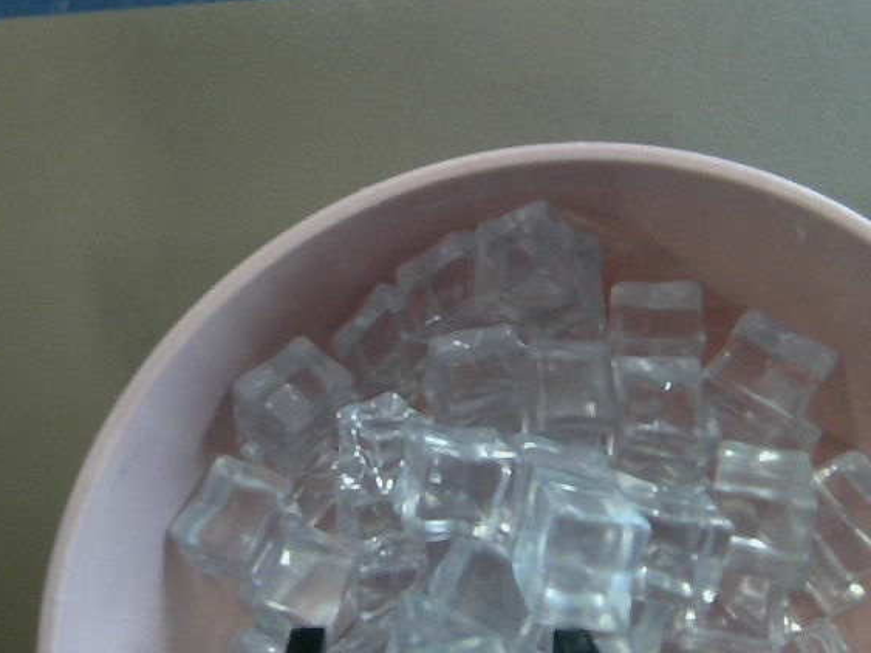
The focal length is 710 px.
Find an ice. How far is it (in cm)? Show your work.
Location: (223, 529)
Opposite edges: (195, 495), (269, 540)
Size in pixels = √((269 - 195)² + (540 - 495)²) = 87 px
True size ≈ 2.2 cm
Distance = focal length · true size / size in pixels = 710 · 2.2 / 87 = 18.0 cm
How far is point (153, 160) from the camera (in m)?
0.229
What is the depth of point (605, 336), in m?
0.179
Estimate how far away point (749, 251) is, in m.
0.157
